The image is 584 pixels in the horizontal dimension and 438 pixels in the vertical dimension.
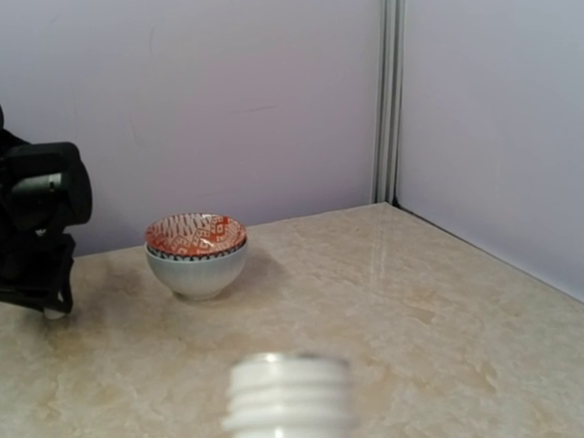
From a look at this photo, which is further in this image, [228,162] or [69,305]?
[228,162]

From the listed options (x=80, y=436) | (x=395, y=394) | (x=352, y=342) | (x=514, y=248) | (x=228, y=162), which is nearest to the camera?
(x=80, y=436)

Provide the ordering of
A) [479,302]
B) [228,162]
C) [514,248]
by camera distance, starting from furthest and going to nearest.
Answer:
1. [228,162]
2. [514,248]
3. [479,302]

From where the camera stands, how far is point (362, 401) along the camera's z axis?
42.2 cm

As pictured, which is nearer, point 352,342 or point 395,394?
point 395,394

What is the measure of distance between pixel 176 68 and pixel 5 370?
18.70 inches

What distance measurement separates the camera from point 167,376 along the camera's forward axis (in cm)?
45.1

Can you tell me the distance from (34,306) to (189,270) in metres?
0.175

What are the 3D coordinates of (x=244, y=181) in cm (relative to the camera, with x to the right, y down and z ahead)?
(-7.9, -6.2, 83.4)

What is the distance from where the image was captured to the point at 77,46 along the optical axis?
64.7 cm

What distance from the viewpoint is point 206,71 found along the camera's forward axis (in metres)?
0.743

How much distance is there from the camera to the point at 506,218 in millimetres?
713

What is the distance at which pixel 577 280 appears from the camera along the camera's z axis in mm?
614

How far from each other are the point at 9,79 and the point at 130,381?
44.8cm

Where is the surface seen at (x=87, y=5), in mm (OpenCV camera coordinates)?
(-279, -292, 634)

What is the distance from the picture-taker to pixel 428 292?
0.602 metres

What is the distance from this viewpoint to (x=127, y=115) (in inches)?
28.03

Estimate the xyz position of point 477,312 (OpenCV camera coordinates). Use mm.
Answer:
(212, 106, 558)

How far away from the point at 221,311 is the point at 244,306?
2.7 centimetres

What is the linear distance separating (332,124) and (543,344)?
52.1 cm

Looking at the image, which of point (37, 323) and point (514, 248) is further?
point (514, 248)

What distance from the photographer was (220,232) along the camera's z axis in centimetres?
62.7

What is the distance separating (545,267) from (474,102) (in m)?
0.266
